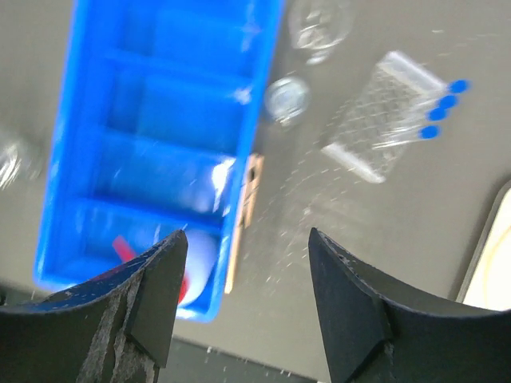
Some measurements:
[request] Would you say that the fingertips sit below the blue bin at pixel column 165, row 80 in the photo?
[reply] Yes.
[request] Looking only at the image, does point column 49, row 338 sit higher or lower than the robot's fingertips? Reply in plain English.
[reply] Point column 49, row 338 is lower in the image.
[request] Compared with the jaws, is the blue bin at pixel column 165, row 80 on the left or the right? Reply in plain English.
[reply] Left, no doubt.
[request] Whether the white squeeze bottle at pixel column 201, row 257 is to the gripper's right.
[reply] No
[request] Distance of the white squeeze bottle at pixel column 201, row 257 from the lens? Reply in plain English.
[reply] Estimated at 329 mm.
